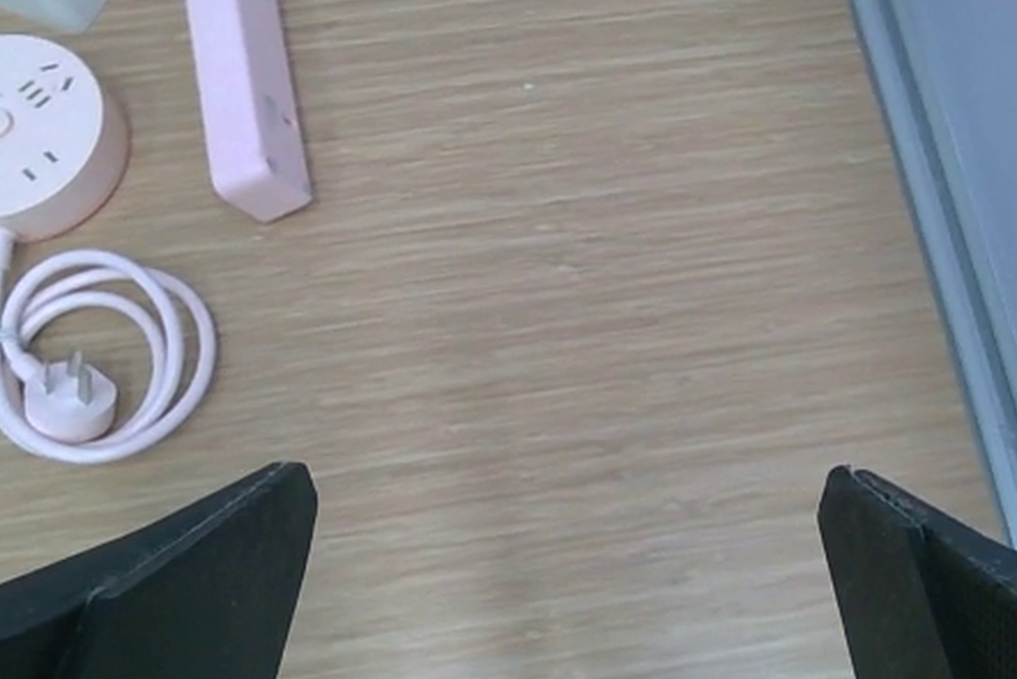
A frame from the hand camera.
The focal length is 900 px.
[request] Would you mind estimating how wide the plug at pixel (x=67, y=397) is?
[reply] 0.038 m
